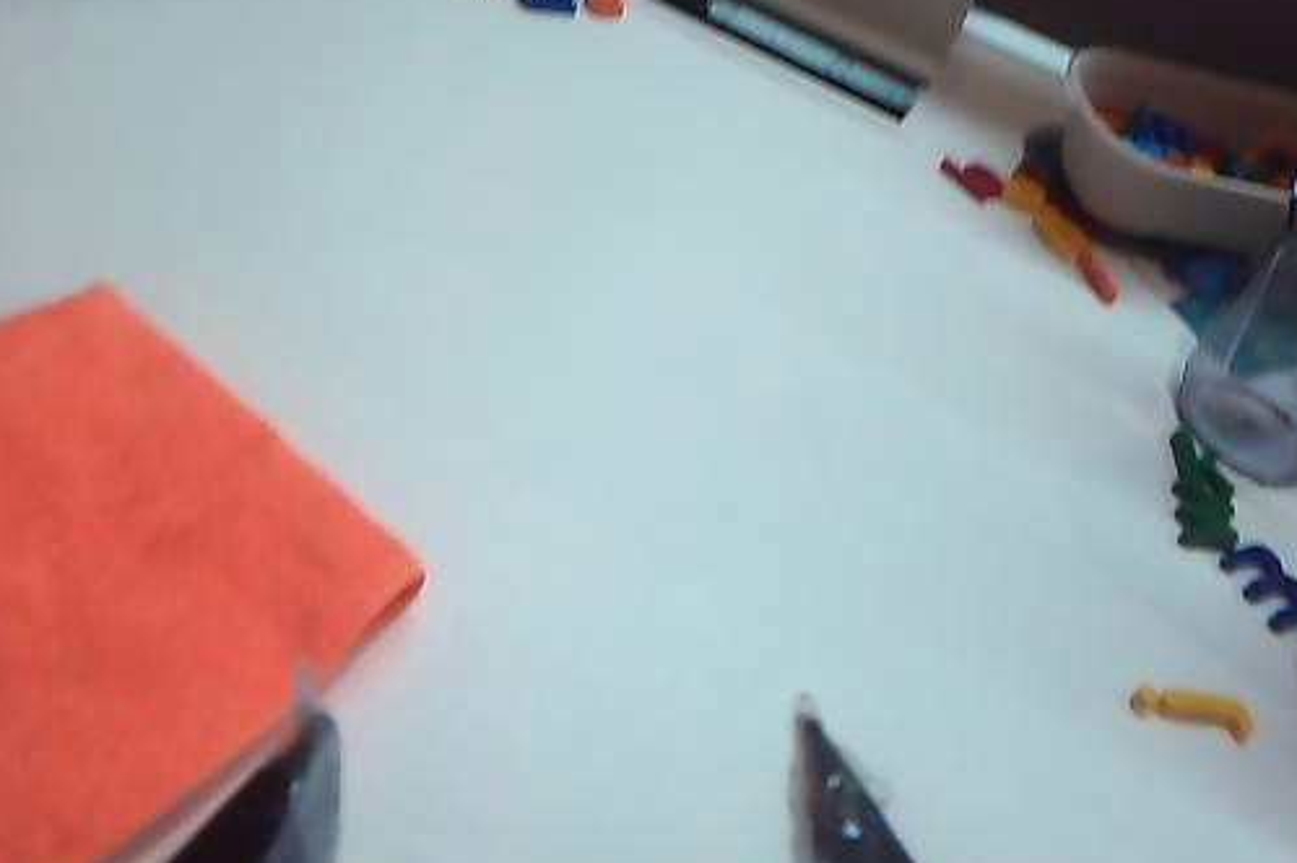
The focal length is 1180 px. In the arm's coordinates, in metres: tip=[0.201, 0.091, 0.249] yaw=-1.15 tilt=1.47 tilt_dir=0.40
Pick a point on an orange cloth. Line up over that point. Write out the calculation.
Orange cloth: pixel (92, 565)
Spot straight below the gripper: below the picture
Offset right in the picture: about -0.107 m
Offset up in the picture: about 0.151 m
Picture right, in the arm's axes = (cos(yaw), sin(yaw)) = (cos(-1.15), sin(-1.15)) = (0.408, -0.913)
Picture up, in the arm's axes = (-sin(yaw), cos(yaw)) = (0.913, 0.408)
Move = offset right * picture right + offset up * picture up = -0.107 * (0.408, -0.913) + 0.151 * (0.913, 0.408) = (0.094, 0.159) m
Goal = tip + move = (0.201, 0.091) + (0.094, 0.159) = (0.295, 0.250) m
Length of the move = sqrt(0.094^2 + 0.159^2) = 0.185 m
Lined up already (within 0.02 m)? 0.185 >= 0.02, so no
